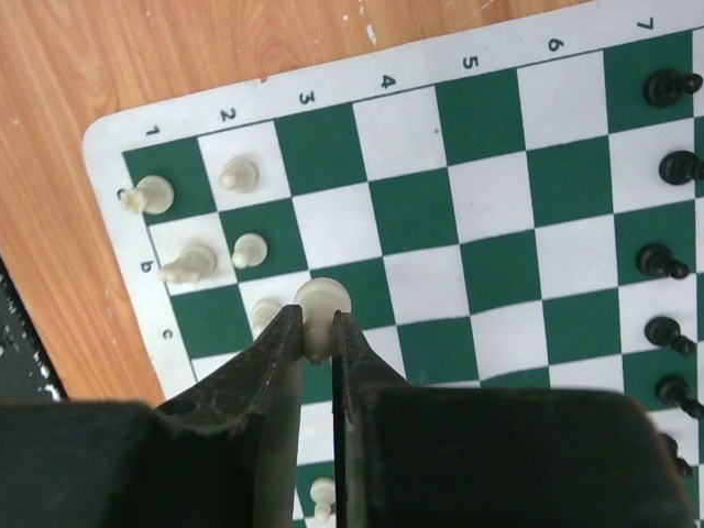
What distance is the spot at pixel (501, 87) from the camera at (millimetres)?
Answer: 211mm
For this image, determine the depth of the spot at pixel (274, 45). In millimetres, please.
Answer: 208mm
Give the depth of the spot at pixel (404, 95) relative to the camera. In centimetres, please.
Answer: 21.2cm
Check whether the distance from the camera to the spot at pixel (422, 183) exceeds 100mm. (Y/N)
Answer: Y
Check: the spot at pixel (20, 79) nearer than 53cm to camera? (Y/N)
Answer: Y
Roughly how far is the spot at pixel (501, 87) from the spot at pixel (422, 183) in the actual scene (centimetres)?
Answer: 5.4cm
